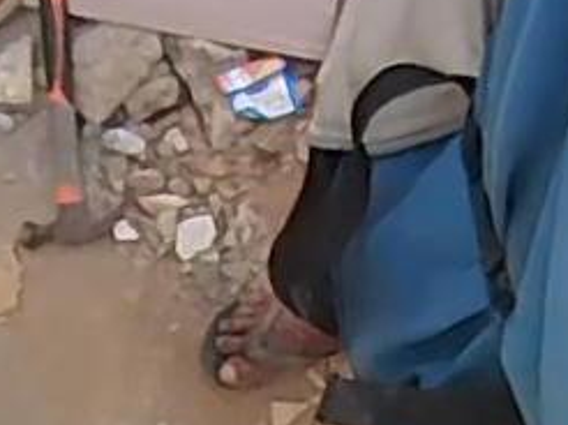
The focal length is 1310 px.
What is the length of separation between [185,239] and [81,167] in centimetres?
14.5

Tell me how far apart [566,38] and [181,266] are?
1206 mm

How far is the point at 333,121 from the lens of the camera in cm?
68.4

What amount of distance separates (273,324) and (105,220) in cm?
23.3

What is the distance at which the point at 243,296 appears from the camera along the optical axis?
1.475 m

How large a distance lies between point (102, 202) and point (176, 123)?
12.4 centimetres

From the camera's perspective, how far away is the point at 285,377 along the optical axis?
145.2cm

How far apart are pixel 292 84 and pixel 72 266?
1.075ft

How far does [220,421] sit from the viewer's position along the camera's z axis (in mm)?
1447

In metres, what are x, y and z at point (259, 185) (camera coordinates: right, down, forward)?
(-0.028, -0.031, 1.518)

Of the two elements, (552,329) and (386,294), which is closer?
(552,329)

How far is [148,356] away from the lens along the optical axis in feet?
4.830

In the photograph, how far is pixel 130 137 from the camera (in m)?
1.517

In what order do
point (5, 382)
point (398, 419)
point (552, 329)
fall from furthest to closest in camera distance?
1. point (5, 382)
2. point (398, 419)
3. point (552, 329)

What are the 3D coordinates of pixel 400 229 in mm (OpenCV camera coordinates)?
(47, 7, 526)

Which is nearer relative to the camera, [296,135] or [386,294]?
[386,294]

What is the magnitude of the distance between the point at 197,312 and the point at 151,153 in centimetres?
19.3

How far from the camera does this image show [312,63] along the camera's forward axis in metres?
1.522

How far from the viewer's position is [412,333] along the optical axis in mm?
521

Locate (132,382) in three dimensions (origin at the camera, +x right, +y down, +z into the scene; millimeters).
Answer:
(-169, 190, 1465)

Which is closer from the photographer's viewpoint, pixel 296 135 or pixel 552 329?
pixel 552 329

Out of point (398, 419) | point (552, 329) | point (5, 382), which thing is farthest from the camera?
point (5, 382)

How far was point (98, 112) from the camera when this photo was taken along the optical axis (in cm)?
151.5
